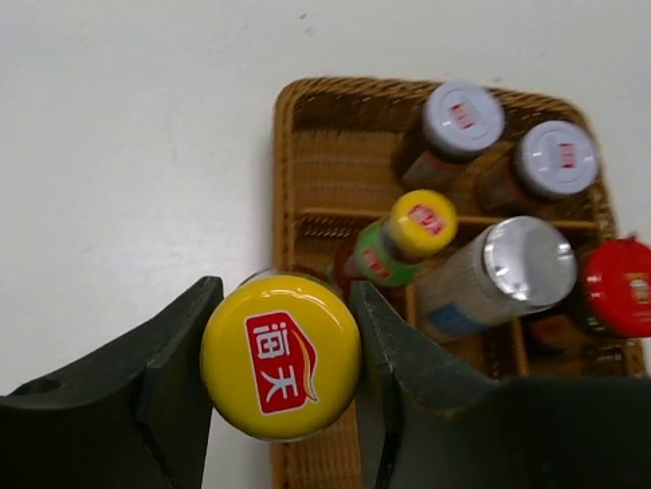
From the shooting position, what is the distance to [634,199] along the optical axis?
1.803ft

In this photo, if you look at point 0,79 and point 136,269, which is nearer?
point 136,269

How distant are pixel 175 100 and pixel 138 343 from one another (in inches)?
16.98

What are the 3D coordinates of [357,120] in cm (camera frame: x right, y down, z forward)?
(3.0, -11.6, 49.0)

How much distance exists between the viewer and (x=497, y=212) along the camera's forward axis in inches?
19.08

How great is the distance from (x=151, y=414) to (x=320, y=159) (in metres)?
0.422

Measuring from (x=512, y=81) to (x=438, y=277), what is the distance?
292 mm

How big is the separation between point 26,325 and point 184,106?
23.2cm

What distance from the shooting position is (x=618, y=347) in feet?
1.425

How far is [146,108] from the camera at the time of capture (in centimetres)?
47.5

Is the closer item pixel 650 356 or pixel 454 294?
pixel 454 294

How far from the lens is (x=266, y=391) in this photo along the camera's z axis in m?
0.108

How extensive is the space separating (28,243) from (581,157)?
44.8cm

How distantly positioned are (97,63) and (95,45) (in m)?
0.022

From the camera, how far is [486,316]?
35.1 centimetres

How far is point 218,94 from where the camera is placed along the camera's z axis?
494mm

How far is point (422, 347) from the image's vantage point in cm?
9.5

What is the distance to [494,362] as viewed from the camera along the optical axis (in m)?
0.448

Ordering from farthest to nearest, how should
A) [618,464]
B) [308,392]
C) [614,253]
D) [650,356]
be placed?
[650,356] > [614,253] > [308,392] > [618,464]

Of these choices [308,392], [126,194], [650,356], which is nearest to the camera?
[308,392]

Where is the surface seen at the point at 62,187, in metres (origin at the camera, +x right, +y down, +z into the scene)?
(-0.224, -0.048, 0.437)

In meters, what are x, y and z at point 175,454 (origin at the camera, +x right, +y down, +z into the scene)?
(-0.026, 0.036, 0.090)
